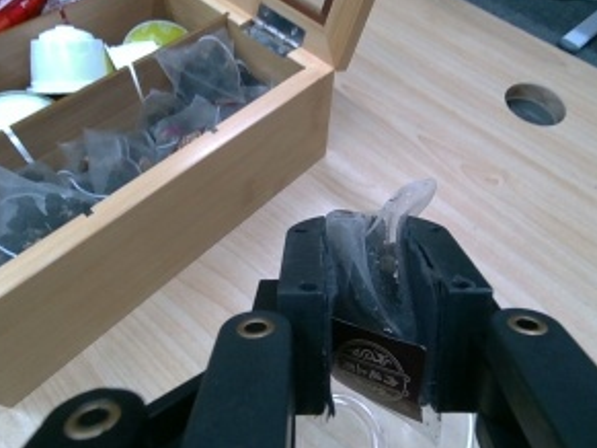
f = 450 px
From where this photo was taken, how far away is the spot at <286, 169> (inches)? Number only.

11.1

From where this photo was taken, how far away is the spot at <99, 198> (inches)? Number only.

8.7

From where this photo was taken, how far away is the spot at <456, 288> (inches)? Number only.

3.0

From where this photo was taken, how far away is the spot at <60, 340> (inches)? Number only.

8.6

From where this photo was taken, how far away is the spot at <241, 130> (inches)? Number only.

8.8

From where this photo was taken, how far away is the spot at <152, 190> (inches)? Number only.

8.0

